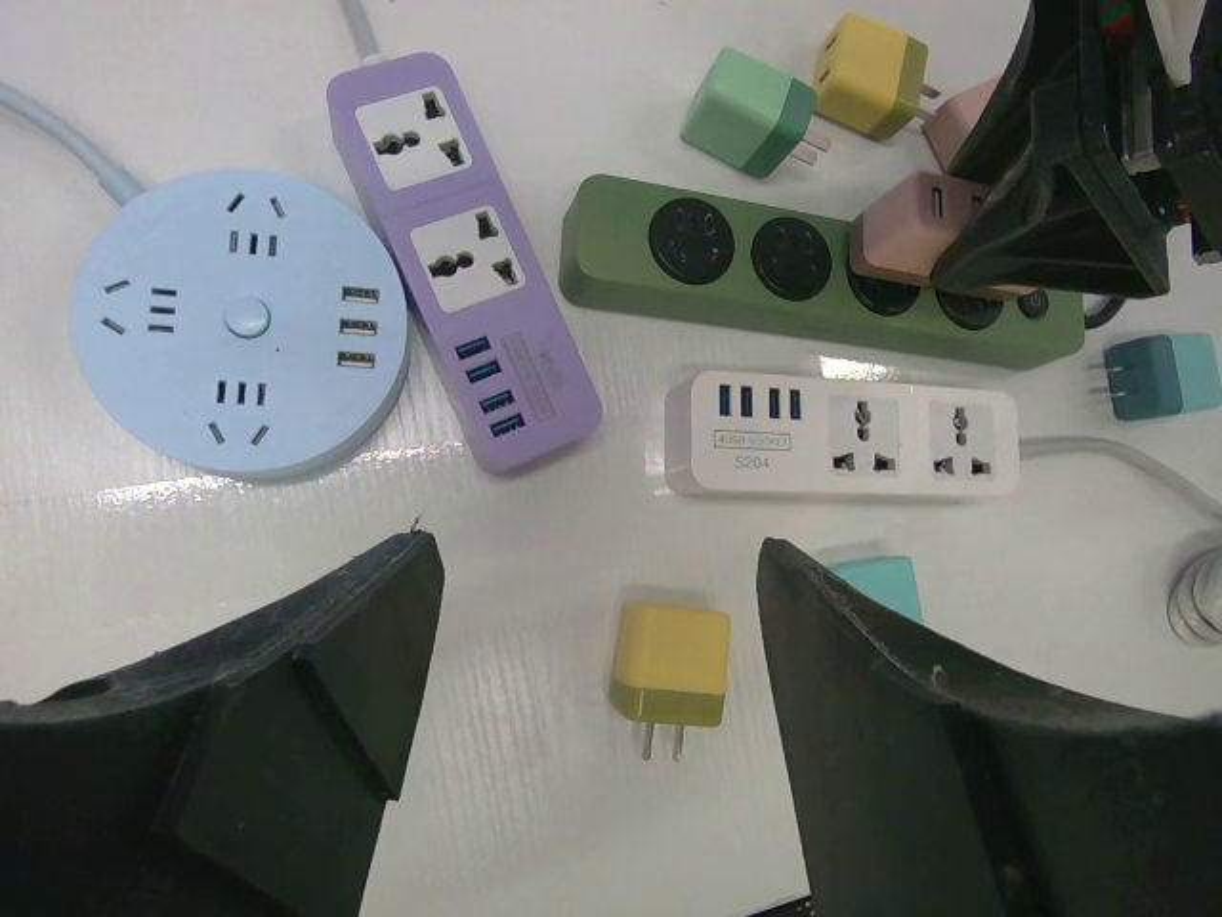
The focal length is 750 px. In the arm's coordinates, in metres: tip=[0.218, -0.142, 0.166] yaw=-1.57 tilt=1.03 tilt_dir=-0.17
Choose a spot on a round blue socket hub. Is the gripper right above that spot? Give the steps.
Round blue socket hub: at (239, 306)
Where the gripper would land: (507, 550)
Offset right in the image ≈ -0.098 m
Offset up in the image ≈ 0.082 m
Image right, in the arm's axes = (cos(yaw), sin(yaw)) = (cos(-1.57), sin(-1.57)) = (0.001, -1.000)
Image up, in the arm's axes = (-sin(yaw), cos(yaw)) = (1.000, 0.001)
Move = offset right × image right + offset up × image up = -0.098 × (0.001, -1.000) + 0.082 × (1.000, 0.001) = (0.082, 0.098) m
Target = tip + move = (0.218, -0.142) + (0.082, 0.098) = (0.300, -0.044) m
Distance to move = √(0.082² + 0.098²) = 0.128 m
Lined up (within 0.02 m)? 0.128 ≥ 0.02, so no
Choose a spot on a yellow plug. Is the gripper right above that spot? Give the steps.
Yellow plug: at (673, 654)
Where the gripper would land: (507, 550)
Offset right in the image ≈ 0.061 m
Offset up in the image ≈ -0.039 m
Image right, in the arm's axes = (cos(yaw), sin(yaw)) = (cos(-1.57), sin(-1.57)) = (0.001, -1.000)
Image up, in the arm's axes = (-sin(yaw), cos(yaw)) = (1.000, 0.001)
Move = offset right × image right + offset up × image up = 0.061 × (0.001, -1.000) + (-0.039) × (1.000, 0.001) = (-0.039, -0.061) m
Target = tip + move = (0.218, -0.142) + (-0.039, -0.061) = (0.179, -0.203) m
Distance to move = √((-0.039)² + (-0.061)²) = 0.072 m
Lined up (within 0.02 m)? 0.072 ≥ 0.02, so no
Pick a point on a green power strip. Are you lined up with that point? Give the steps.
Green power strip: at (652, 249)
Where the gripper would land: (507, 550)
Offset right in the image ≈ 0.051 m
Offset up in the image ≈ 0.119 m
Image right, in the arm's axes = (cos(yaw), sin(yaw)) = (cos(-1.57), sin(-1.57)) = (0.001, -1.000)
Image up, in the arm's axes = (-sin(yaw), cos(yaw)) = (1.000, 0.001)
Move = offset right × image right + offset up × image up = 0.051 × (0.001, -1.000) + 0.119 × (1.000, 0.001) = (0.119, -0.051) m
Target = tip + move = (0.218, -0.142) + (0.119, -0.051) = (0.337, -0.193) m
Distance to move = √(0.119² + (-0.051)²) = 0.129 m
Lined up (within 0.02 m)? 0.129 ≥ 0.02, so no
